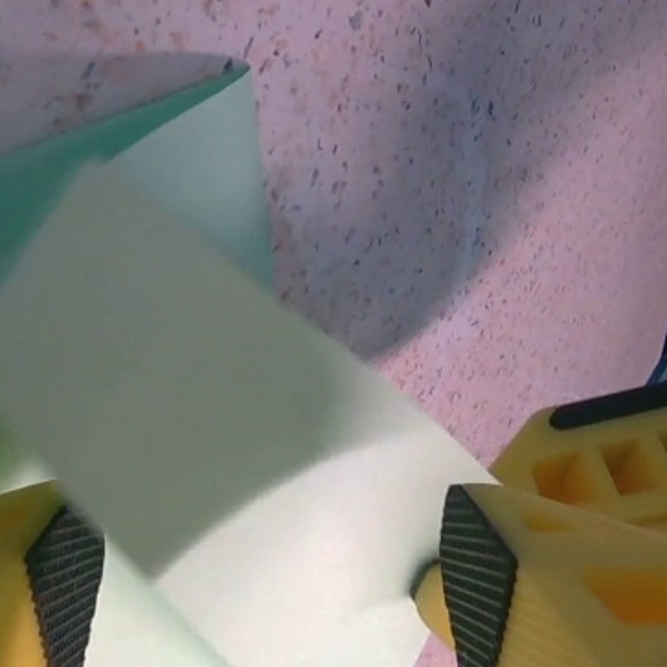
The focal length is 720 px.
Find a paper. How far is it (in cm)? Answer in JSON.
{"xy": [254, 467], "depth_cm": 8.4}
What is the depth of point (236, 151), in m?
0.12
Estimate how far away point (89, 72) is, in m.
0.09
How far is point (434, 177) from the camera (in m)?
0.17
